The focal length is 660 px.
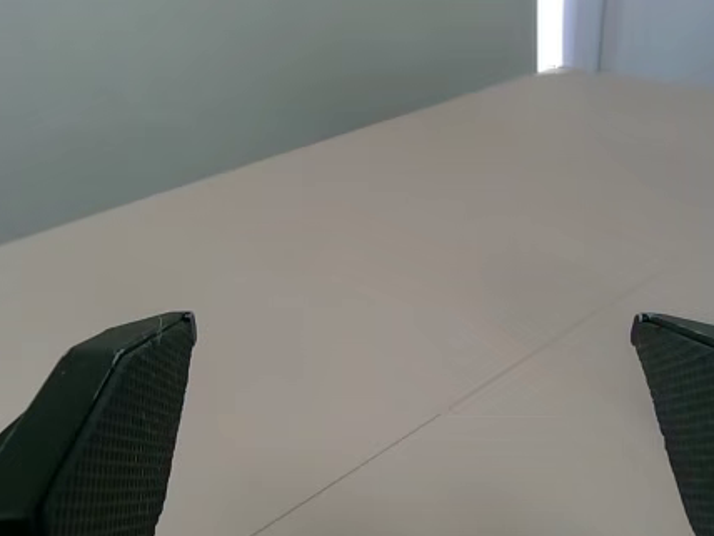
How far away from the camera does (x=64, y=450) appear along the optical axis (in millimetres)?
61

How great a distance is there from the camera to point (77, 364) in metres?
0.074

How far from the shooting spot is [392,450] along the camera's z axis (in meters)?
0.318

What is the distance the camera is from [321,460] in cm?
31.6

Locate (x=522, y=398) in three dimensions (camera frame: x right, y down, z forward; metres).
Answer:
(0.086, 0.068, 0.342)

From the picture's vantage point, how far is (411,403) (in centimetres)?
34.8

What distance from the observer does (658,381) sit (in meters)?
0.098

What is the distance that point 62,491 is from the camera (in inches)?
2.35

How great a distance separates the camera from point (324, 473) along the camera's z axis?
30.8cm

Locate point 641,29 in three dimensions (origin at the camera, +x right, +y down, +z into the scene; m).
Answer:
(0.399, -0.335, 0.938)

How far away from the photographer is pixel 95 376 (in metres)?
0.071

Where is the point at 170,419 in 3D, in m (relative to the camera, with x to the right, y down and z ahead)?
(-0.026, 0.021, 0.091)
